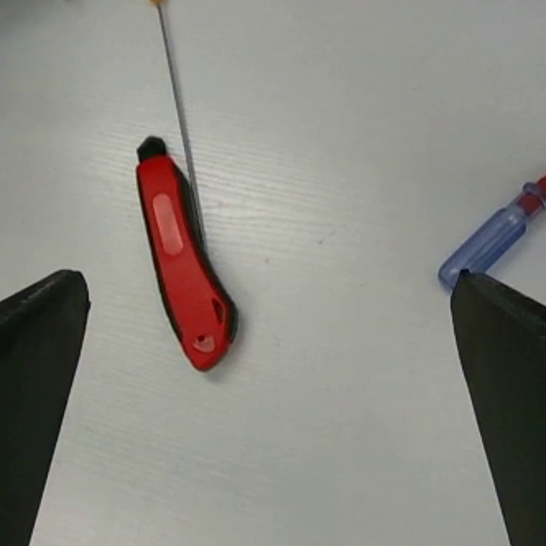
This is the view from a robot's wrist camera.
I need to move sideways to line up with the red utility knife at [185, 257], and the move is 5 centimetres left.
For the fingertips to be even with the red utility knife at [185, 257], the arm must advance 15 centimetres.
